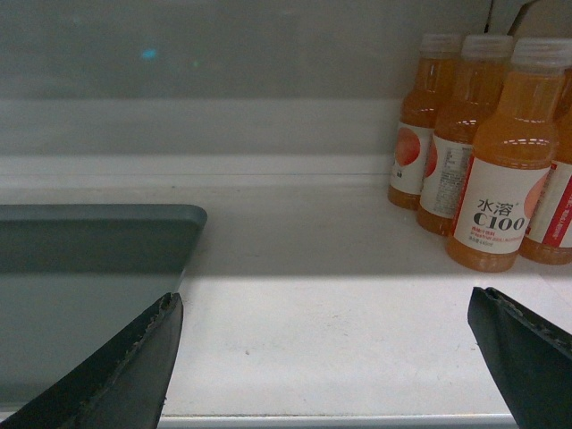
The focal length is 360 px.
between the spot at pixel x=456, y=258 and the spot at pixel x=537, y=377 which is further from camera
the spot at pixel x=456, y=258
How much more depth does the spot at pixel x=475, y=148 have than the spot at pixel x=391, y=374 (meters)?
approx. 0.078 metres
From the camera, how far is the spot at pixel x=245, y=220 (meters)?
approx. 0.436 metres
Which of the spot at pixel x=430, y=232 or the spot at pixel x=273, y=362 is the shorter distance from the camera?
the spot at pixel x=273, y=362
